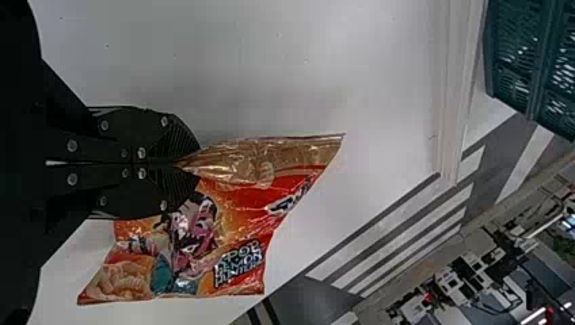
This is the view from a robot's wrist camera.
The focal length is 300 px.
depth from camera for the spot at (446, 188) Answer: about 10.9ft
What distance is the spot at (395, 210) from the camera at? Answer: about 9.8ft
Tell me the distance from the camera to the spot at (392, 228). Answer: about 11.2ft
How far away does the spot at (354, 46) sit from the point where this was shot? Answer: about 0.9ft
